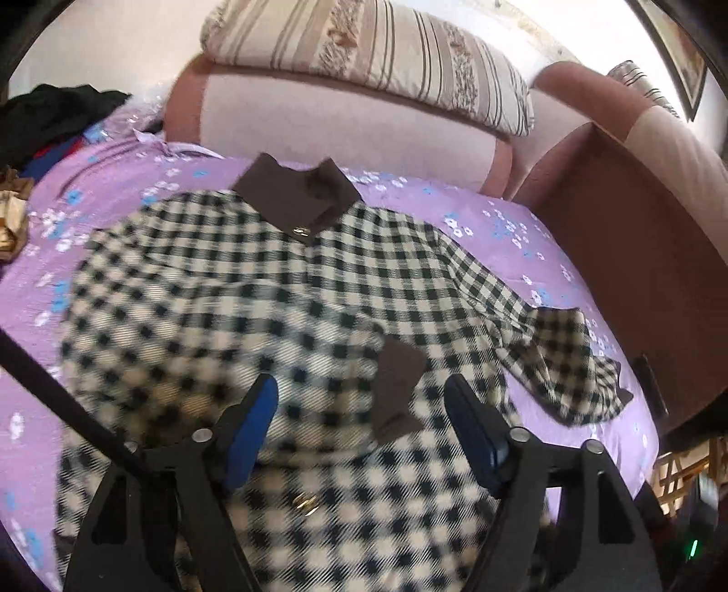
Query: Tell me the distance from the camera to the surface at 359,240.
Result: 333 millimeters.
Query: How far is the brown collar at 296,196 from where the picture was taken?
Result: 330 millimeters.
Query: please estimate depth for the checked coat at 219,292
Result: 204 millimeters.
Query: Checking: how far is the surface at 306,298 from my camera right now?
Result: 223 millimeters.
Query: Give me the depth of the surface at 238,367.
Result: 174 millimeters.
